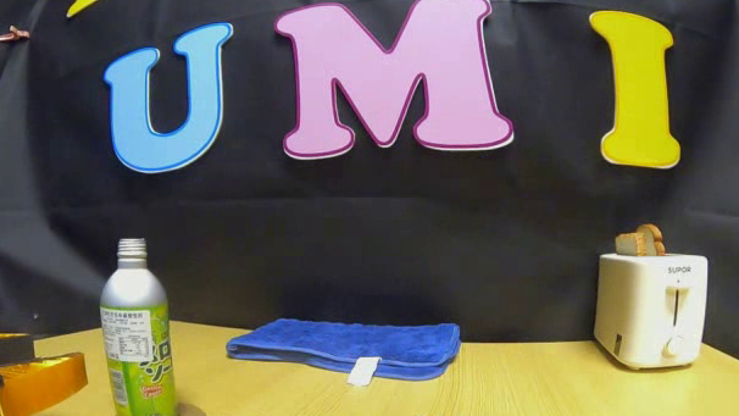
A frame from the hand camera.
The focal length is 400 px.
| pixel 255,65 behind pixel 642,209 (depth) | 157 millimeters |
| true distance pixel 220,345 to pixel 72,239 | 591 millimeters |
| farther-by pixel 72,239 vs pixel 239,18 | 154 millimeters |
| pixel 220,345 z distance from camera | 607 millimeters |
